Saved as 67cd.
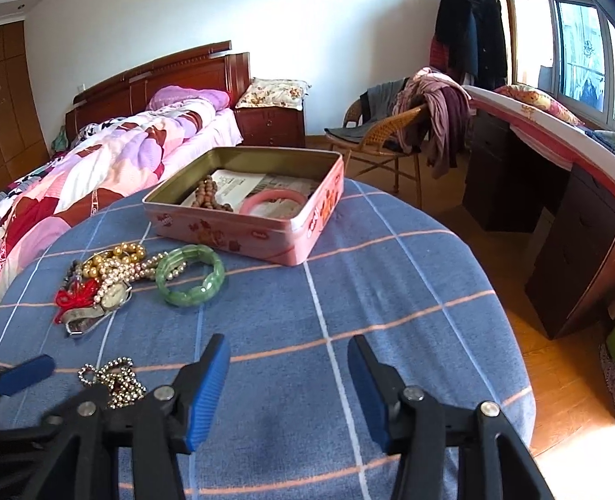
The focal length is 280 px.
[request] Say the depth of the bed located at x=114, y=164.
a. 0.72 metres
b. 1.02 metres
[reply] a. 0.72 metres
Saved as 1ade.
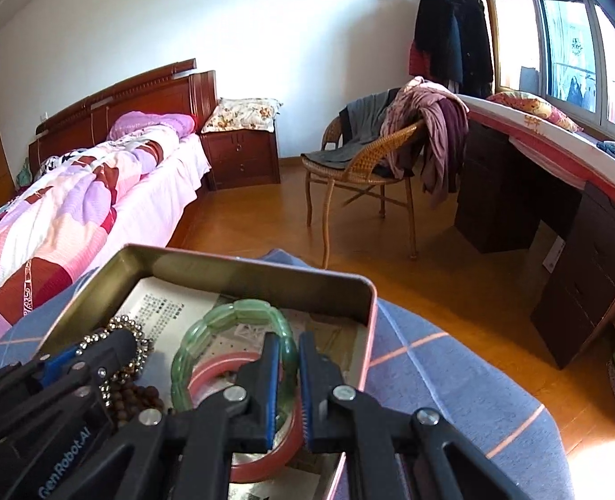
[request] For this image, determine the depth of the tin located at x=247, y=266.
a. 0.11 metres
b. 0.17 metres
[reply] b. 0.17 metres
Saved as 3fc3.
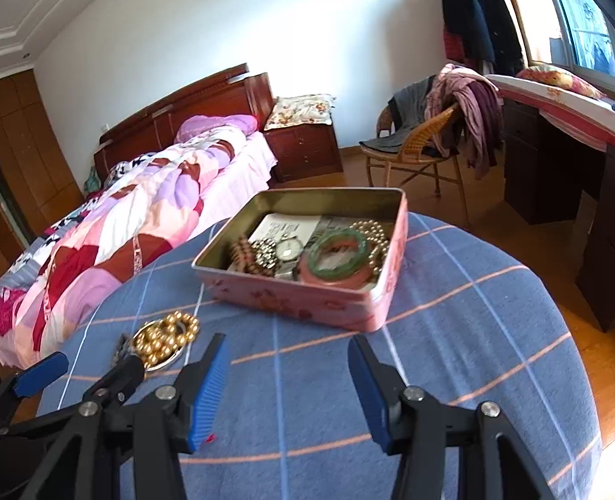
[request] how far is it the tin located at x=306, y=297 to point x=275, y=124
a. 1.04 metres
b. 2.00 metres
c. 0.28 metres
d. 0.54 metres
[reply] b. 2.00 metres
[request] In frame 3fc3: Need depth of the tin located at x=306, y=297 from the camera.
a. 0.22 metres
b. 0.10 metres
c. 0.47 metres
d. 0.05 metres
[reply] a. 0.22 metres
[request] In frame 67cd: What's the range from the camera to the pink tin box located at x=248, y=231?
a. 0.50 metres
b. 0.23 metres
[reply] b. 0.23 metres
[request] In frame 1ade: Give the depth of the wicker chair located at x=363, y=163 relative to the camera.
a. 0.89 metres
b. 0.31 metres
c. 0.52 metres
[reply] a. 0.89 metres
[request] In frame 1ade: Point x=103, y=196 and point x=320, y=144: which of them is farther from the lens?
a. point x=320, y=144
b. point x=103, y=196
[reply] a. point x=320, y=144
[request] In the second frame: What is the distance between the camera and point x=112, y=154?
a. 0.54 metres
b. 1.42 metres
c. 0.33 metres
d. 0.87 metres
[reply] d. 0.87 metres
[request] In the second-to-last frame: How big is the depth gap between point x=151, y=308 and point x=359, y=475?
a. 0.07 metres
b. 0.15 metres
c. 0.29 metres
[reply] b. 0.15 metres
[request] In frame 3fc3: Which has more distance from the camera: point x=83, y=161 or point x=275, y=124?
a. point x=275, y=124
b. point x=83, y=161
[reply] b. point x=83, y=161
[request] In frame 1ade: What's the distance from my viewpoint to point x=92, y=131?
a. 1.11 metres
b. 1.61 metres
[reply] b. 1.61 metres
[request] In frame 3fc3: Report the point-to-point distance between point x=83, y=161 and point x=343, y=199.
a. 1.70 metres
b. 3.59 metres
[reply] b. 3.59 metres
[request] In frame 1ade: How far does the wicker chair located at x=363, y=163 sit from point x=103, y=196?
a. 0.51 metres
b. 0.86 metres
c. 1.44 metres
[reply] b. 0.86 metres
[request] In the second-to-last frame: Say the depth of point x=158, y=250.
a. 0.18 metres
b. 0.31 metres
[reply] a. 0.18 metres
